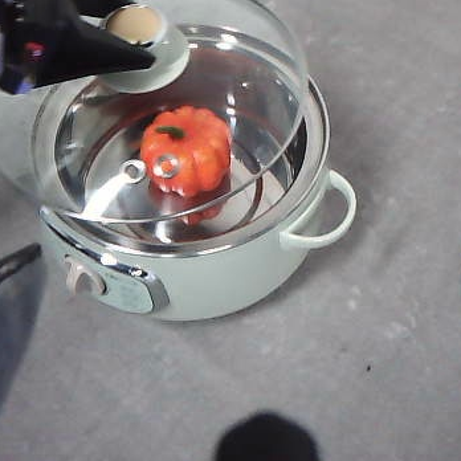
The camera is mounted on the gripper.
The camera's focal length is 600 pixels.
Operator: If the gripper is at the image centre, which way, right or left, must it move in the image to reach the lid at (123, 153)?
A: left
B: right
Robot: A
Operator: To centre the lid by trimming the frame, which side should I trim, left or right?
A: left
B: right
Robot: B
